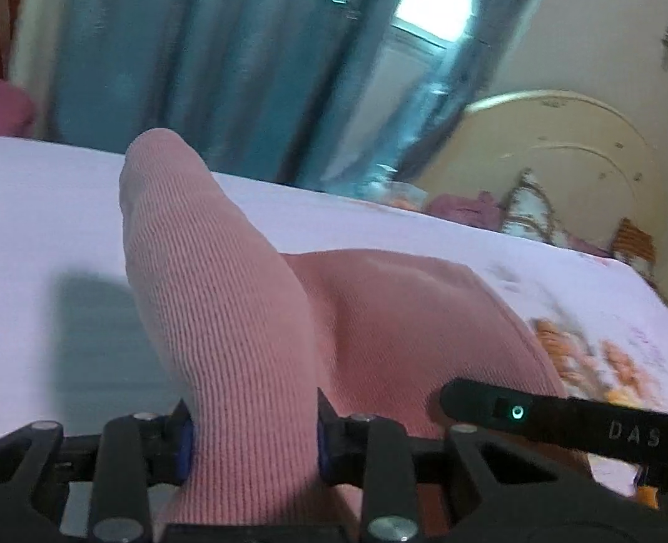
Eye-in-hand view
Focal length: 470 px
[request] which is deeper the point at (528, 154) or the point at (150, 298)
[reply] The point at (528, 154)
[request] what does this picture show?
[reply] a black robotic or hand-held gripper at a bunched-up pink ribbed cloth in what looks like a bedroom.
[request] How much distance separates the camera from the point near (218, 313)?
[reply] Roughly 127 millimetres
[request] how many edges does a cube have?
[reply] a cube has 12 edges.
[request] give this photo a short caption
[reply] a gripper handling soft pink fabric on a white sheet.
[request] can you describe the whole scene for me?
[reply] a black gripper is in front of a piece of ribbed pink fabric that's bunched up on a white surface, which looks like a bed. behind it there are shiny blue curtains with a bright window peeking through, and a cream curved headboard with some cushions near it. part of the white sheet has an orange and purple print.
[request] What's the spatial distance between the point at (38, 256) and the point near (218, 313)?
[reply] Roughly 252 millimetres
